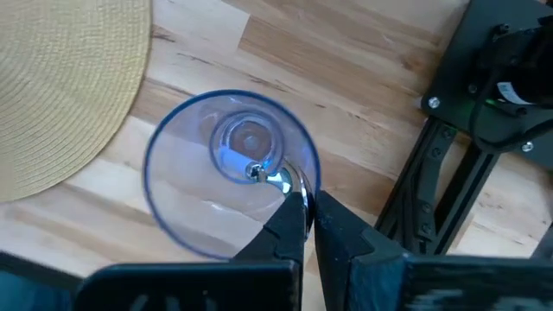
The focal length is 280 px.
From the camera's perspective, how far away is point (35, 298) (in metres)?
0.30

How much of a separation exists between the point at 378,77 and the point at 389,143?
2.67 inches

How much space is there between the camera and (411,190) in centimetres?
26.3

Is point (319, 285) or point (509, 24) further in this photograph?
point (319, 285)

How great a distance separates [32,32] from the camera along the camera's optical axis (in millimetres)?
251

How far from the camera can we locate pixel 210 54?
26.4 cm

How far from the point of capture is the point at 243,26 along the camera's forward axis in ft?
0.86

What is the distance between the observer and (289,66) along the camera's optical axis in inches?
10.62

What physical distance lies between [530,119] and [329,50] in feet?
0.66

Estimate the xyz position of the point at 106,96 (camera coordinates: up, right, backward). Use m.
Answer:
(0.058, -0.166, -0.264)

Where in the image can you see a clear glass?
(229, 186)

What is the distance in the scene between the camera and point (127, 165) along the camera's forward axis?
279 millimetres

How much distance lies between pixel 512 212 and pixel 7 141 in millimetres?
522

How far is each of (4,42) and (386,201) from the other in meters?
0.39

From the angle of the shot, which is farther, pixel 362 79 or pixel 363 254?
pixel 362 79

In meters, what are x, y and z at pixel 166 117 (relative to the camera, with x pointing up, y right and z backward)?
(0.038, -0.113, -0.273)

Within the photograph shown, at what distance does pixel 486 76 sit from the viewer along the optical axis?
0.24 meters

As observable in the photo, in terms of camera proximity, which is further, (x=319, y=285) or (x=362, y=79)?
(x=319, y=285)

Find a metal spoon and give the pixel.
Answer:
(257, 172)
